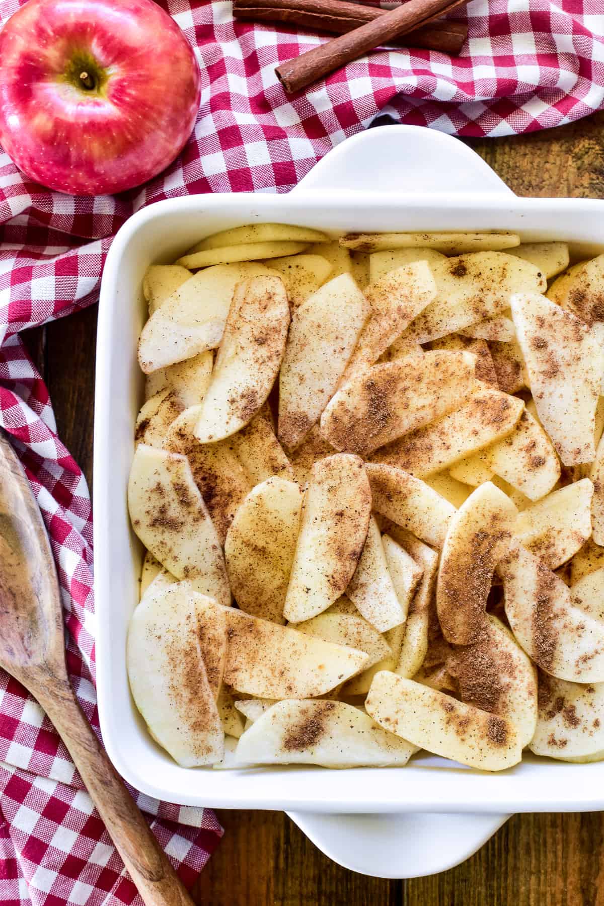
**narrower than 7 centimetres, the peeled apple wedge seen at column 175, row 676? Yes or no?**
yes

**What's the distance from my viewpoint to the peeled apple wedge seen at column 175, row 676 in cm? Tell me briefly.**
Looks like 47.1 centimetres.

**Next: overall length of the peeled apple wedge seen at column 175, row 676. Use cm. Answer in a sentence.**
It measures roughly 6.8 centimetres.

